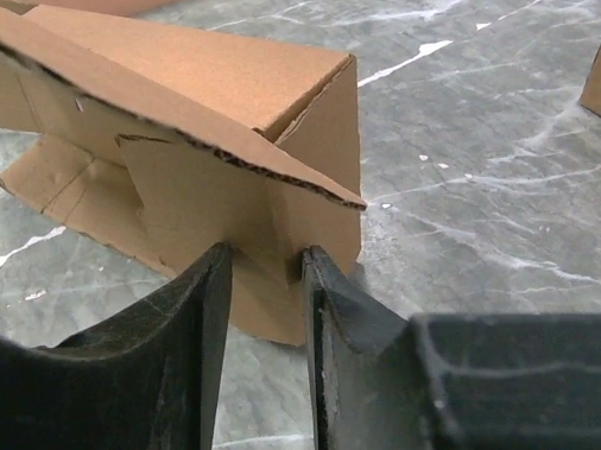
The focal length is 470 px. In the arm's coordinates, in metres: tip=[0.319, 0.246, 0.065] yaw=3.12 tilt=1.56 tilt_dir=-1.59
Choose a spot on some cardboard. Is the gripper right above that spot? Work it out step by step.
Cardboard: pixel (187, 139)
Spot straight below the gripper: (274, 247)
Gap right in the image: about -0.009 m
Gap up in the image: about -0.002 m
Image right, in the arm's axes = (cos(yaw), sin(yaw)) = (cos(3.12), sin(3.12)) = (-1.000, 0.022)
Image up, in the arm's axes = (-sin(yaw), cos(yaw)) = (-0.022, -1.000)
Move = gap right * image right + gap up * image up = -0.009 * (-1.000, 0.022) + (-0.002) * (-0.022, -1.000) = (0.009, 0.002) m
Target = tip + move = (0.319, 0.246) + (0.009, 0.002) = (0.328, 0.248) m
Distance to move = sqrt(0.009^2 + 0.002^2) = 0.009 m
Lined up (within 0.02 m)? 0.009 < 0.02, so yes
